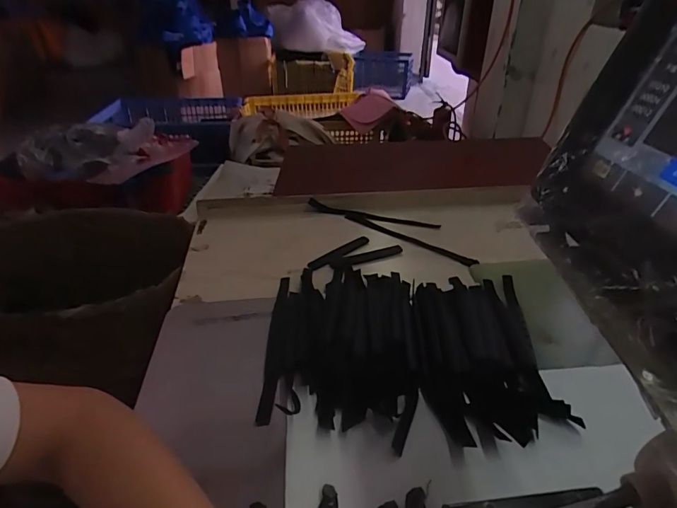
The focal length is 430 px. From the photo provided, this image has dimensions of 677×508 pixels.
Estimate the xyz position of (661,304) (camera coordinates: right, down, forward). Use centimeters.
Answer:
(11.5, 1.8, 15.4)

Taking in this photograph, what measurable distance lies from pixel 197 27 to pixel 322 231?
2151 mm

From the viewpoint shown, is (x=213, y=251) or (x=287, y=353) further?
(x=213, y=251)

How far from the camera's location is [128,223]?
75.1 centimetres

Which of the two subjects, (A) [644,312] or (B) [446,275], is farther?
(B) [446,275]

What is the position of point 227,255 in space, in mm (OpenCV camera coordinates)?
(-164, 2, 639)

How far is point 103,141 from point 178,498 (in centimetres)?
107.7

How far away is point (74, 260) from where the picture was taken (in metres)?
0.748

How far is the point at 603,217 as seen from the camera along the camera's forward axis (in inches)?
7.72

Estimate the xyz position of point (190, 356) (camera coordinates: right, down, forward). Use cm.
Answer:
(-16.2, 11.2, 47.2)

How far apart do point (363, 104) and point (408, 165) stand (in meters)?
1.555

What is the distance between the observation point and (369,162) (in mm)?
1231

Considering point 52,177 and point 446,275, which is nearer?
point 446,275

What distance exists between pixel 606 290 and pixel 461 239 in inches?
21.18

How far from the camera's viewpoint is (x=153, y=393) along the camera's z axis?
42.6cm

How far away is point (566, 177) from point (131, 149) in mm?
1157

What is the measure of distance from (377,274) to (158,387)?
1.005ft

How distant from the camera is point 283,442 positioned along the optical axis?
39.1 cm

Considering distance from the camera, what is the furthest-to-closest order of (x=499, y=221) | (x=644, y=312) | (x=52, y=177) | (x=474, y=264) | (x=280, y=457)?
(x=52, y=177)
(x=499, y=221)
(x=474, y=264)
(x=280, y=457)
(x=644, y=312)

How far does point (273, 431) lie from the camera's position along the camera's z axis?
39.9 cm

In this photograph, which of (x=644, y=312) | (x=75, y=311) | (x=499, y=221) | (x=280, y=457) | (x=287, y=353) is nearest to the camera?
(x=644, y=312)

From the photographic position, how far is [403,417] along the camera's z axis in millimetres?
401

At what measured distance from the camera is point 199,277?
1.967 feet
